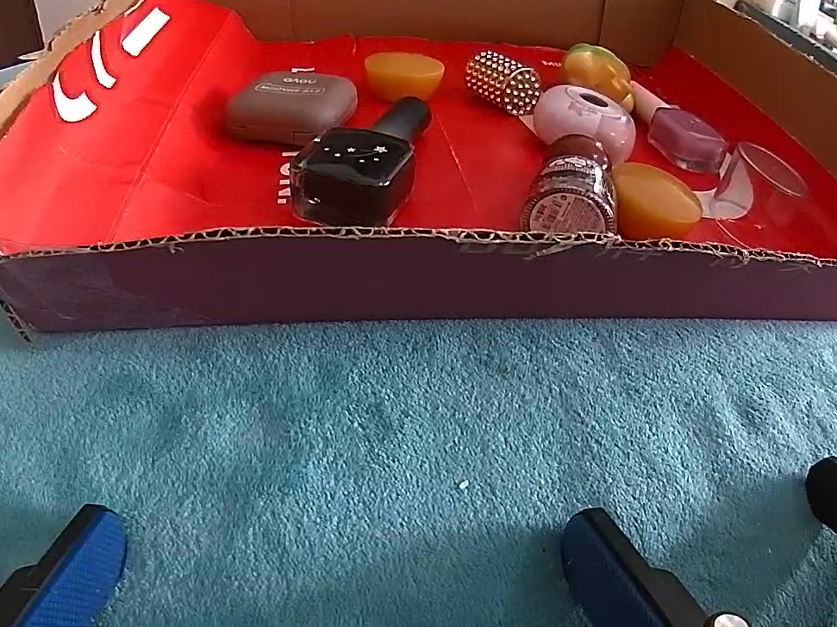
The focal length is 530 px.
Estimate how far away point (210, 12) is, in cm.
26.1
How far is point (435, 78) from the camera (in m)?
0.22
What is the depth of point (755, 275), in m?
0.11
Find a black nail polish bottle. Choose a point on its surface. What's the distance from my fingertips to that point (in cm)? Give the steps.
Where the fingertips would meet: at (338, 500), depth ≈ 13.1 cm
Black nail polish bottle: at (359, 174), depth ≈ 15.2 cm
Forward = object depth - fingertip depth = 15.2 - 13.1 = 2.1 cm
Right of the fingertips ≈ 0.6 cm
Down from the fingertips ≈ -9.1 cm
Total distance = √(forward² + right² + down²) = √(2.1² + 0.6² + (-9.1)²) = 9.4 cm
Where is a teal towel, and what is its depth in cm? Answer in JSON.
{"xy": [346, 432], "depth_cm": 12.4}
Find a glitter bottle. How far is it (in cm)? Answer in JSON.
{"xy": [574, 195], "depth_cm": 14.0}
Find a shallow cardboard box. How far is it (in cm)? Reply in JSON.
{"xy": [432, 277], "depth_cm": 12.0}
